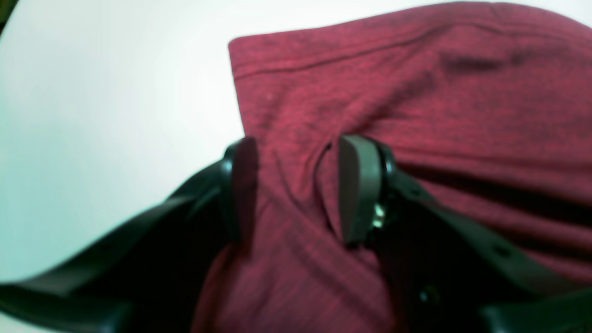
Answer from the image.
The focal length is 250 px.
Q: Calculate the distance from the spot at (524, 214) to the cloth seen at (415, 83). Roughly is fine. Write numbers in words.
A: seventy-two millimetres
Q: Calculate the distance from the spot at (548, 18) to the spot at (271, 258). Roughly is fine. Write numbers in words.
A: one hundred seventy-three millimetres
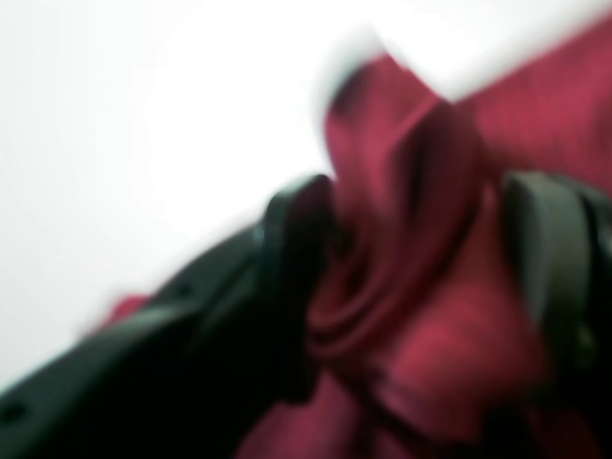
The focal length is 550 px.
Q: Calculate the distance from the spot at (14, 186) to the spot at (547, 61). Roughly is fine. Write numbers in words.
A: two hundred ninety-four millimetres
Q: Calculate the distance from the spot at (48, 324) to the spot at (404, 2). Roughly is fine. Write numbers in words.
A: two hundred twenty-five millimetres
